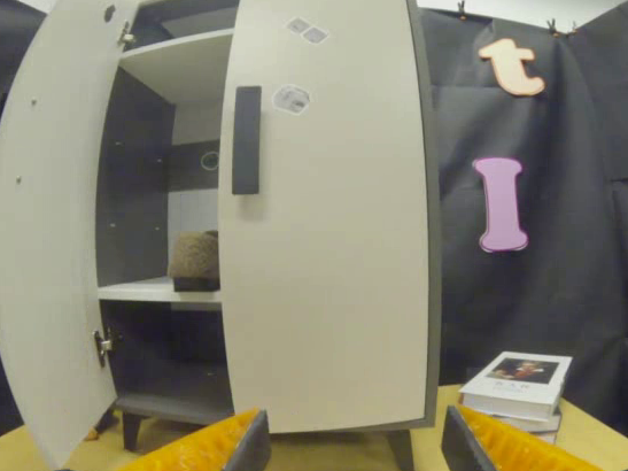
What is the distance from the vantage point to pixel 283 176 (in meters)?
0.42

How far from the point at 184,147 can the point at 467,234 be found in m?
0.74

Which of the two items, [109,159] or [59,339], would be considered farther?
[109,159]

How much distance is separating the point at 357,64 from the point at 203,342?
63.9 cm

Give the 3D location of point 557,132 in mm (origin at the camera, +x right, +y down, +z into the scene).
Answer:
(727, -378, 902)

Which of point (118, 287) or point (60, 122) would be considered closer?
point (60, 122)

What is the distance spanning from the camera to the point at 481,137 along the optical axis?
0.92 m

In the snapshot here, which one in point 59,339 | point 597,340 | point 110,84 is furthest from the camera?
point 597,340

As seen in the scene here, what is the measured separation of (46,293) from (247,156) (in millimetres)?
312

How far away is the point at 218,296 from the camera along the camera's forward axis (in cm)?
44.9

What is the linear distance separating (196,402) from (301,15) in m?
0.65

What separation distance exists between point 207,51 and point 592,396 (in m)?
1.46

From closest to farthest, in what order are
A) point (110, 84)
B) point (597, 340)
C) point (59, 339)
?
point (59, 339) < point (110, 84) < point (597, 340)

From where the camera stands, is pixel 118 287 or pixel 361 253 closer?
pixel 361 253

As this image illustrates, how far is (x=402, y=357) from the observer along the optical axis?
42.9 centimetres

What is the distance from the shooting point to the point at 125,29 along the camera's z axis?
1.583 ft

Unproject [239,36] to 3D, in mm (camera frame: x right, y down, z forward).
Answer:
(-104, -302, 415)

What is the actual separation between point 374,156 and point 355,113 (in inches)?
2.65

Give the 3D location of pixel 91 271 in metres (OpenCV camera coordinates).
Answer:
(-0.329, 0.052, 0.466)

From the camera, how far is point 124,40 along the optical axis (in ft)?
1.60

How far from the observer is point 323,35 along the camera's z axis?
0.42 metres

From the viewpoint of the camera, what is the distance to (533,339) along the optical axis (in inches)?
34.64

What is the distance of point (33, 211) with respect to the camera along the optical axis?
34.9 cm
